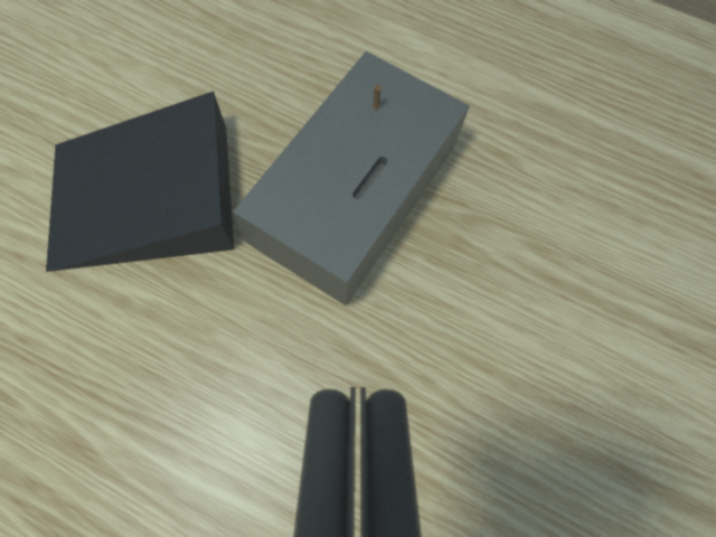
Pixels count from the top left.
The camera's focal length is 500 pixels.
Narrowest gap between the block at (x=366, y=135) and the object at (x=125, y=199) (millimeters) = 8
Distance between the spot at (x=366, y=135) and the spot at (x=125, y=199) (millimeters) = 166
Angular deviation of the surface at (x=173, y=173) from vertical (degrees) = 72
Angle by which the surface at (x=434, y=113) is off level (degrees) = 0
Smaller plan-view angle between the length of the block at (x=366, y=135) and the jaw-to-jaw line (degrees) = 57
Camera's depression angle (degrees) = 69
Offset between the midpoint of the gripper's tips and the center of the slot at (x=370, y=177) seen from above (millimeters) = 155
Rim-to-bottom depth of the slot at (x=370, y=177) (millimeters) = 9
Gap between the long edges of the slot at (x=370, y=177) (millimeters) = 7
